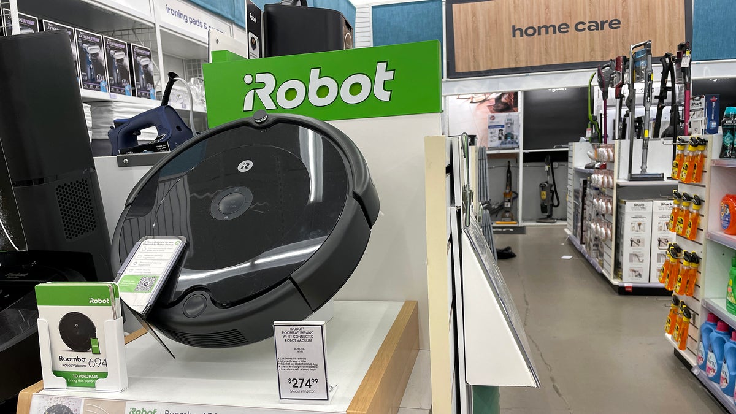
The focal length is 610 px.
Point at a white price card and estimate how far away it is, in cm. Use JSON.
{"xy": [301, 360], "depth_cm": 70.9}
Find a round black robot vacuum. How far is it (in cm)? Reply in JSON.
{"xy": [253, 226], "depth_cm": 83.7}
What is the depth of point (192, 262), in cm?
81.1
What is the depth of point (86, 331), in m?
0.766
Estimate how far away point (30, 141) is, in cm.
102.2
